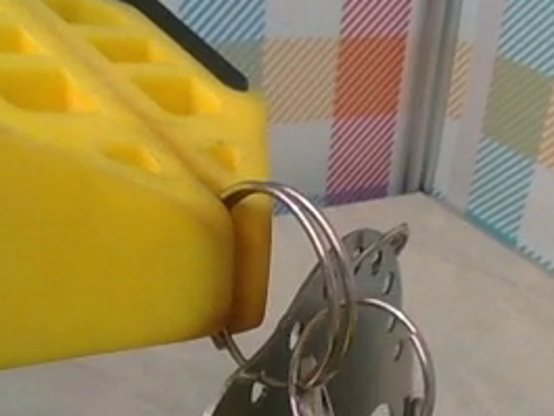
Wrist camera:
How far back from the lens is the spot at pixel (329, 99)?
89.9 cm.
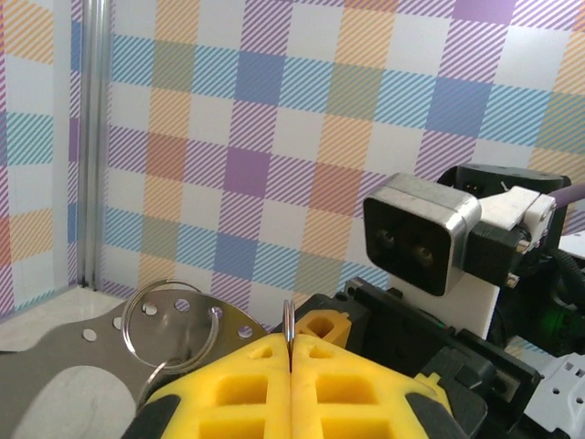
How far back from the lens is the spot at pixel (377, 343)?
18.0 cm.
